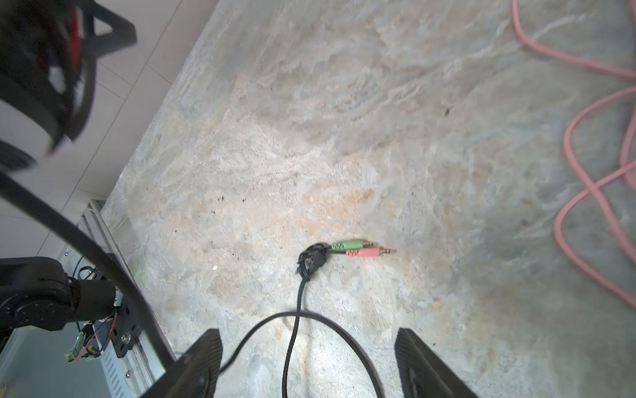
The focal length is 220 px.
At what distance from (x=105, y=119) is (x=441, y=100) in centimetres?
69.6

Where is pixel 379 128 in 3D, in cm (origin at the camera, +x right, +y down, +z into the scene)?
(8.8, -9.5, 26.8)

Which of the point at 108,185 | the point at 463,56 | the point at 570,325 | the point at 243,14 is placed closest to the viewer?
the point at 570,325

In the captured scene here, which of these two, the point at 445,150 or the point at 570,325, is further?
the point at 445,150

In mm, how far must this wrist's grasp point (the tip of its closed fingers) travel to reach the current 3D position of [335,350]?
160

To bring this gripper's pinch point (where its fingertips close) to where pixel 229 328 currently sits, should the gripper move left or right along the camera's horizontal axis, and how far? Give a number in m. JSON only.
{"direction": "left", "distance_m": 0.100}

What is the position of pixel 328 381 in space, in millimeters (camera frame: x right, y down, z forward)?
(22, 157, 225)

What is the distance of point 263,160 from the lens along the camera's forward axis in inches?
13.47

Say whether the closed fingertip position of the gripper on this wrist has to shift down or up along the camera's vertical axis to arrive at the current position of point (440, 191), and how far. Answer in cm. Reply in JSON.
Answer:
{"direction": "up", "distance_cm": 7.1}

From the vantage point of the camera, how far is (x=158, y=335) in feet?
1.15

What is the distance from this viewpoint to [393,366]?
0.668 ft

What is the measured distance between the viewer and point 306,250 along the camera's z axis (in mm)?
266

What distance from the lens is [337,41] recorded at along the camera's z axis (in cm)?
33.3

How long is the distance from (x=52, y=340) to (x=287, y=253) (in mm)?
608

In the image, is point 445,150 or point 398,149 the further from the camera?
point 398,149

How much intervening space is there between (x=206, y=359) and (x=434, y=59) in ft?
1.10

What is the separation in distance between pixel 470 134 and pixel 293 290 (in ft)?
0.80

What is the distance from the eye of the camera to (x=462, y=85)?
237 mm

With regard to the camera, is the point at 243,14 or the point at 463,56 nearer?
the point at 463,56

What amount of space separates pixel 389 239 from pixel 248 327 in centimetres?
19.8

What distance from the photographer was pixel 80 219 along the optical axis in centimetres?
58.2

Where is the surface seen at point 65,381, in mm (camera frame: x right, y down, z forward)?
(-468, 302, 429)

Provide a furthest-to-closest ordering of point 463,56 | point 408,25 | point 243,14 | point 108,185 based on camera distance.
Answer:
point 108,185 → point 243,14 → point 408,25 → point 463,56

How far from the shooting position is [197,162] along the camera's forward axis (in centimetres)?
41.8

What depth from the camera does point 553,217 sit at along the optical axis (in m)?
0.18

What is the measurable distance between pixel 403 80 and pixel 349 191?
14.3 cm

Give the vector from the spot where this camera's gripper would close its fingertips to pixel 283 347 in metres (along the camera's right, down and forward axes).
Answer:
(-0.025, 0.091, 0.161)
